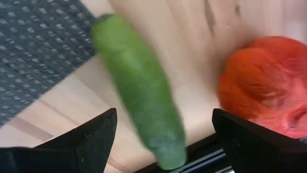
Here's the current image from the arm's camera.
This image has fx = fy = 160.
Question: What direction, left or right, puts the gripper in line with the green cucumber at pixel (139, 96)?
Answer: left

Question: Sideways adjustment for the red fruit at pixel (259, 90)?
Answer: 5.7 cm to the right

